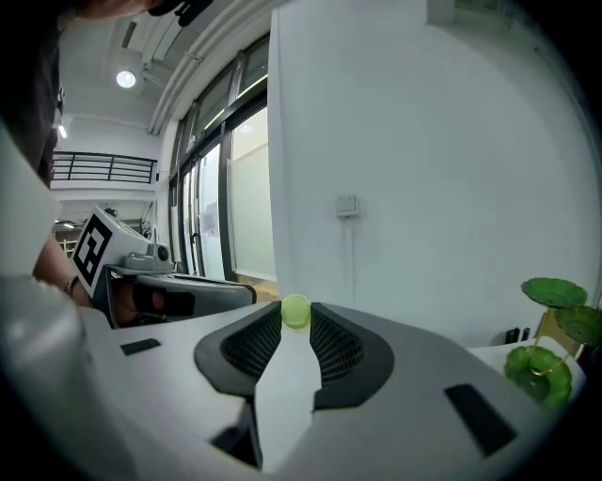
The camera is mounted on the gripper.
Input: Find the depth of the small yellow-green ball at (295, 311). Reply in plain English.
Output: The photo places the small yellow-green ball at (295, 311) at a depth of 10.1 cm.
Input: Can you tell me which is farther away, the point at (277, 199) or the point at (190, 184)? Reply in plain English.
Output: Between the point at (277, 199) and the point at (190, 184), the more distant from the lens is the point at (190, 184).
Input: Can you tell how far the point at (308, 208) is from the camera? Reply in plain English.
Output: The point at (308, 208) appears at a camera distance of 63.4 cm.
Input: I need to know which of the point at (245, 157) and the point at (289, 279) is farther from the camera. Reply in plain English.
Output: Between the point at (245, 157) and the point at (289, 279), the greater distance from the camera belongs to the point at (245, 157).
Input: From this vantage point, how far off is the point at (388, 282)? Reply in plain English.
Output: From the lens, the point at (388, 282) is about 48.3 cm away.
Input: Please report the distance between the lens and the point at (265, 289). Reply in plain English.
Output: From where the picture was taken, the point at (265, 289) is about 134.9 cm away.
